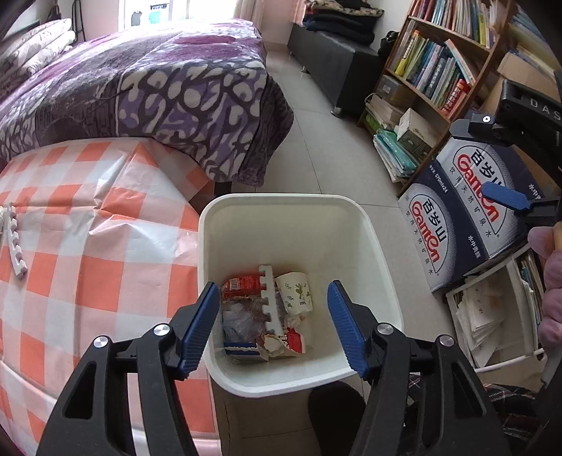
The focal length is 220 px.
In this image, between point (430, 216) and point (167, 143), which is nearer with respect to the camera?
point (167, 143)

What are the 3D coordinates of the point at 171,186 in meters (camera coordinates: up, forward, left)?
(0.061, 0.288, 0.156)

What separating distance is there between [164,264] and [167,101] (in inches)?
11.31

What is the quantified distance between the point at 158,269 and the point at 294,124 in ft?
2.84

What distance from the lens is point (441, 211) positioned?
54.5 cm

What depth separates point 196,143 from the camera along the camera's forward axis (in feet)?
1.20

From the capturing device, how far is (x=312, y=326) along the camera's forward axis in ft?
1.41

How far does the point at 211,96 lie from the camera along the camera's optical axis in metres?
0.31

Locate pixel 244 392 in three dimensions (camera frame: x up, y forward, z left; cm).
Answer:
(-14.2, 15.2, 3.0)

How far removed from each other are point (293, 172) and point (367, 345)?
67.7cm

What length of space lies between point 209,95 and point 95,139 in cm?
23.7

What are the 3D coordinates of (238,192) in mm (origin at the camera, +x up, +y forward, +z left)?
(98, 595, 115)

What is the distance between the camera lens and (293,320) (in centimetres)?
41.6

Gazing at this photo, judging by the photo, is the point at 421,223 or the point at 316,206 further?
the point at 421,223

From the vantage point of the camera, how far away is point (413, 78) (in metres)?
0.64

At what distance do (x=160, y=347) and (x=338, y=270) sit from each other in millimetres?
328

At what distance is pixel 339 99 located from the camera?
90.8 cm

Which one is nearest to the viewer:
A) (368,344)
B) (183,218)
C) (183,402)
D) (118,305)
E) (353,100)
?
(368,344)

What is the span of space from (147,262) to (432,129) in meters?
0.95

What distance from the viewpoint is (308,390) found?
376mm

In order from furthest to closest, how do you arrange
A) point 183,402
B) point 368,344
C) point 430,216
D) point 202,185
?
point 430,216
point 202,185
point 183,402
point 368,344

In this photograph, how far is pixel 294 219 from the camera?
313 mm
